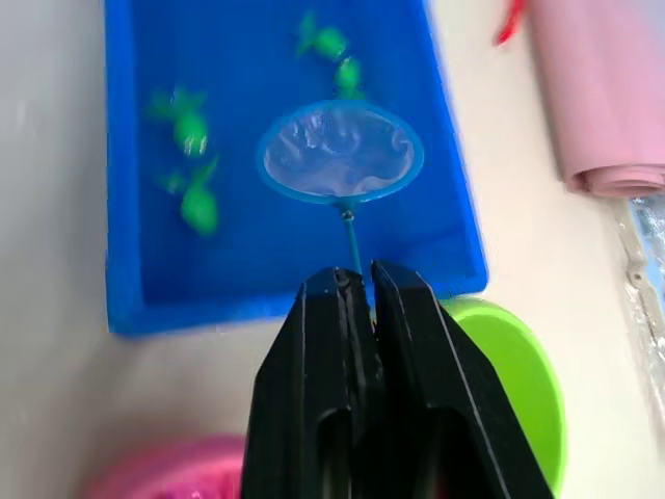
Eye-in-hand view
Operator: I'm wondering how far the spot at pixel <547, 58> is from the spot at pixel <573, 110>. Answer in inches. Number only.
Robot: 2.7
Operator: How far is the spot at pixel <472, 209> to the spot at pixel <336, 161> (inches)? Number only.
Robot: 3.8
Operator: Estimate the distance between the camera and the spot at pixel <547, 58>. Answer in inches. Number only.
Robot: 17.2
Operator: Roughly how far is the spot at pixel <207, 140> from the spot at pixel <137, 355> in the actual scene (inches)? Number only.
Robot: 4.6
